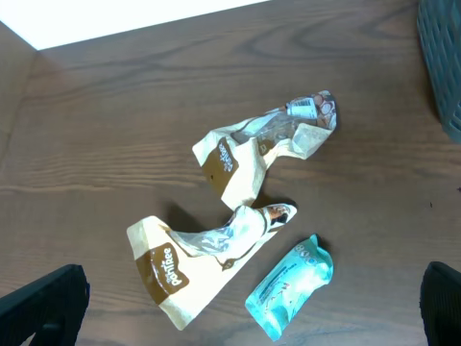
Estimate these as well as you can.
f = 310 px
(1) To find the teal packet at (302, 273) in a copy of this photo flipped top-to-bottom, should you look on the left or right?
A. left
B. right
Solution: B
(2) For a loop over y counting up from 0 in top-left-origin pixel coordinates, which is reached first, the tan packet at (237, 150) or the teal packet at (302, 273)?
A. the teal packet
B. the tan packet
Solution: B
